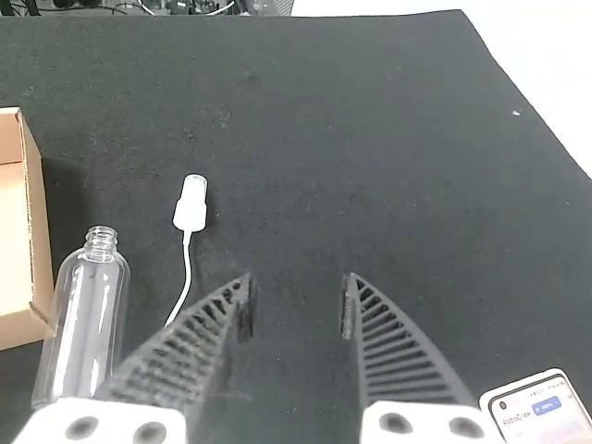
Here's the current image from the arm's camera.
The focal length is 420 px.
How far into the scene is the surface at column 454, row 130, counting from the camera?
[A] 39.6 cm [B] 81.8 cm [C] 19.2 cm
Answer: [A] 39.6 cm
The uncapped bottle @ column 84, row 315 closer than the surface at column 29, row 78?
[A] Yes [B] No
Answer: [A] Yes
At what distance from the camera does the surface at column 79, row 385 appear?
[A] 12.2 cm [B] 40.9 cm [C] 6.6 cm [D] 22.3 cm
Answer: [D] 22.3 cm
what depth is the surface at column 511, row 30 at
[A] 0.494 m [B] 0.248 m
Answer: [A] 0.494 m
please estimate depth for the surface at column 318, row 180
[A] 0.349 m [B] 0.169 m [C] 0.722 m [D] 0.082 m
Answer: [A] 0.349 m
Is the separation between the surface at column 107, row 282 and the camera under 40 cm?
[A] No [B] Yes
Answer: [B] Yes
